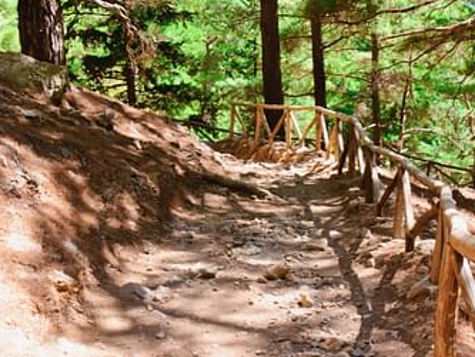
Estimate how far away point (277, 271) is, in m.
5.555
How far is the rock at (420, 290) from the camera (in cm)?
461.7
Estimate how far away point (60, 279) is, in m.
4.504
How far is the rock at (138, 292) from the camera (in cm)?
491.8
